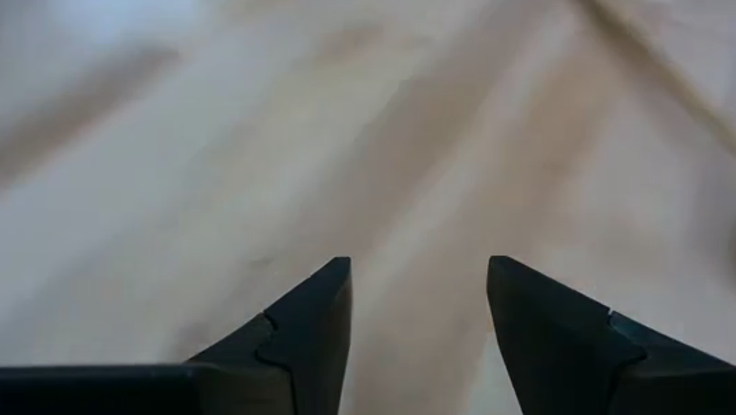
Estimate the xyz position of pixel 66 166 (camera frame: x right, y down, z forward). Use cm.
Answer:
(-12.2, -1.6, 18.2)

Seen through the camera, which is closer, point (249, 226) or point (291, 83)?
point (249, 226)

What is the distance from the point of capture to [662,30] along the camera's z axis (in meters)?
0.24

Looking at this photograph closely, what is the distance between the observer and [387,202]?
0.572 feet

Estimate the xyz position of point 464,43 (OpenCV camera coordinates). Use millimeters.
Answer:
(51, -86, 230)

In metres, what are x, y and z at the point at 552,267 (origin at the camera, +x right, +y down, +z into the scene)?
(0.067, 0.022, 0.159)

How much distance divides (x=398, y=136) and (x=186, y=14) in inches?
5.56

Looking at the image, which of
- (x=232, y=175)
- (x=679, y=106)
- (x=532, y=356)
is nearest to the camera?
(x=532, y=356)

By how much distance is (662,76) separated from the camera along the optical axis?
21.8 cm

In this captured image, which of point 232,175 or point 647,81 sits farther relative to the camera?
point 647,81

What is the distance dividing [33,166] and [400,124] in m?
0.15

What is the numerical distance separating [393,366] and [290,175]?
8.5 centimetres

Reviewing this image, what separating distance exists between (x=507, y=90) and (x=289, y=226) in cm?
12.3

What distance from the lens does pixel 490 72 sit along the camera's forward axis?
218mm

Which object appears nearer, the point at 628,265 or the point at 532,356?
the point at 532,356

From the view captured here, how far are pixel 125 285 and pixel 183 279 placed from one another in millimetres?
19

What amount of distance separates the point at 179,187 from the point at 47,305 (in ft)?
0.19

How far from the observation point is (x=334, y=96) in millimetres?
206

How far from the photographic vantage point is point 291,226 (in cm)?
16.8

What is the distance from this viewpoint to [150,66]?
21.6 cm

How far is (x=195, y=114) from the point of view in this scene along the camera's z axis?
0.653 feet

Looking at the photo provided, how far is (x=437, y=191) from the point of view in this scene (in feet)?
0.58

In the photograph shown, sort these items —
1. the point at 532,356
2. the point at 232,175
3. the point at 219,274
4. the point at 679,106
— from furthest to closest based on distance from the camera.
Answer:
the point at 679,106 → the point at 232,175 → the point at 219,274 → the point at 532,356
